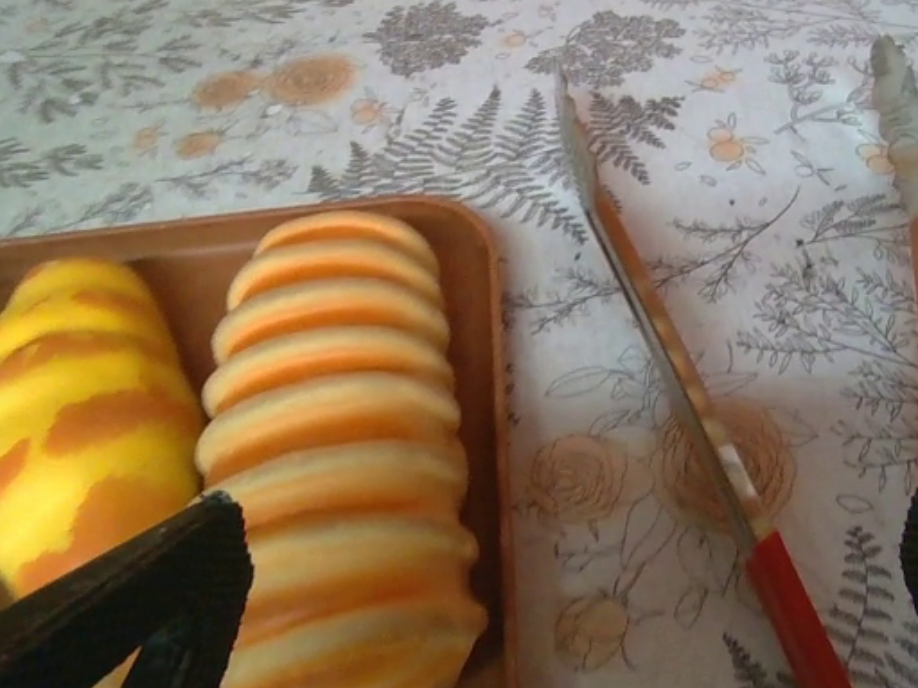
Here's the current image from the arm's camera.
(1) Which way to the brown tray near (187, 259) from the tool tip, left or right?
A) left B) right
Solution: A)
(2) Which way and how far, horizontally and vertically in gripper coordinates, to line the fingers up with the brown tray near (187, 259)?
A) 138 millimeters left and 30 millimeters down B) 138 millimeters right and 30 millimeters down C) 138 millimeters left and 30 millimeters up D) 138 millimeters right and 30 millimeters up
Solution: A)
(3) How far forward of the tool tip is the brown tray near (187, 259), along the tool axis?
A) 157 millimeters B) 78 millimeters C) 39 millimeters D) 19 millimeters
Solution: A)
